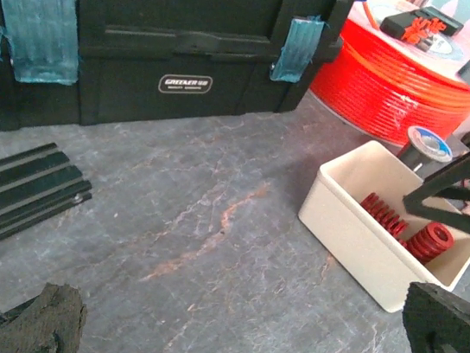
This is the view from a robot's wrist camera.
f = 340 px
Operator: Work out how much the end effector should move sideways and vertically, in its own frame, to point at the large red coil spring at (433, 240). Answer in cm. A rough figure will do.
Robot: Right: 18 cm, down: 10 cm.
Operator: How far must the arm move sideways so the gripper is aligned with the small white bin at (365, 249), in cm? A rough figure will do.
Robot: Right: 11 cm.
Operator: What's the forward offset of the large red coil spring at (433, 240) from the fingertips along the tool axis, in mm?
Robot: 202 mm.
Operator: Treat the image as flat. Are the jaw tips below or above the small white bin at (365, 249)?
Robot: Below.
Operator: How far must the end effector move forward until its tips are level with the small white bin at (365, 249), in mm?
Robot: 183 mm.
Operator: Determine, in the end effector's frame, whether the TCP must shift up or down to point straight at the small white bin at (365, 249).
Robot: Down.
